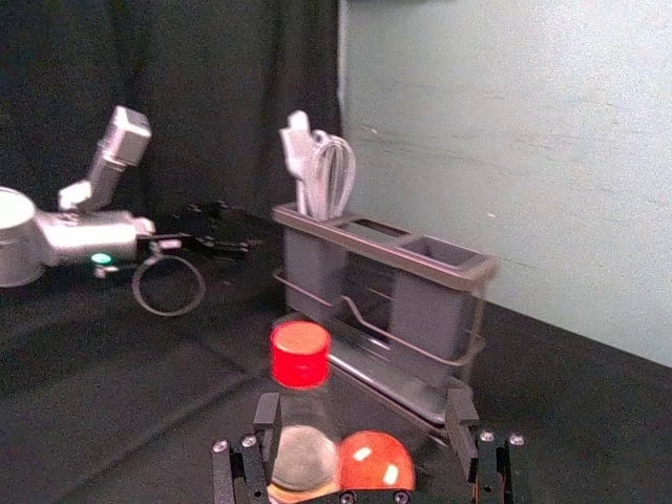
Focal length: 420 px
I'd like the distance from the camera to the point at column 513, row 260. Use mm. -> Around 858 millimetres
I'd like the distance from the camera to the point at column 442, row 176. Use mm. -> Around 908 millimetres
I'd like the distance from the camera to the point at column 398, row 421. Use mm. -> Around 390 millimetres
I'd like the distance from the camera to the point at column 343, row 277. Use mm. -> Around 463 millimetres
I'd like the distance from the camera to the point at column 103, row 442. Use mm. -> Around 365 millimetres
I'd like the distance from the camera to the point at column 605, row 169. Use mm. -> Around 705 millimetres
